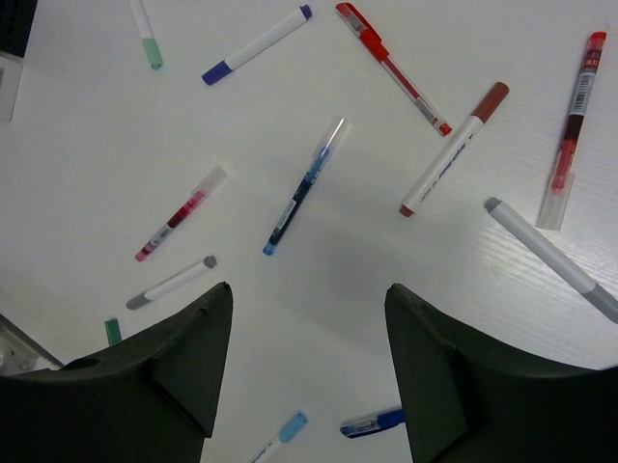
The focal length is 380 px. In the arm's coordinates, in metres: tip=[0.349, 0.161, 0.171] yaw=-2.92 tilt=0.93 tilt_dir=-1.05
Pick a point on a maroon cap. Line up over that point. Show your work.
Maroon cap: pixel (491, 101)
Where the gripper would land: (391, 264)
Error right in the image ~ 0.079 m
Error up in the image ~ 0.125 m
Image right, in the arm's axes = (cos(yaw), sin(yaw)) = (cos(-2.92), sin(-2.92)) = (-0.976, -0.220)
Image up, in the arm's axes = (-sin(yaw), cos(yaw)) = (0.220, -0.976)
Move = error right * image right + error up * image up = 0.079 * (-0.976, -0.220) + 0.125 * (0.220, -0.976) = (-0.050, -0.139) m
New position = tip + move = (0.349, 0.161) + (-0.050, -0.139) = (0.299, 0.022) m
Distance to move = sqrt((-0.050)**2 + (-0.139)**2) = 0.148 m
Already lined up (within 0.02 m)? 0.148 >= 0.02, so no
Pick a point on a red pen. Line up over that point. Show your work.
Red pen: pixel (391, 68)
Where the gripper would land: (391, 264)
Error right in the image ~ 0.004 m
Error up in the image ~ 0.163 m
Image right, in the arm's axes = (cos(yaw), sin(yaw)) = (cos(-2.92), sin(-2.92)) = (-0.976, -0.220)
Image up, in the arm's axes = (-sin(yaw), cos(yaw)) = (0.220, -0.976)
Move = error right * image right + error up * image up = 0.004 * (-0.976, -0.220) + 0.163 * (0.220, -0.976) = (0.032, -0.160) m
New position = tip + move = (0.349, 0.161) + (0.032, -0.160) = (0.381, 0.001) m
Distance to move = sqrt(0.032**2 + (-0.160)**2) = 0.163 m
Already lined up (within 0.02 m)? 0.163 >= 0.02, so no
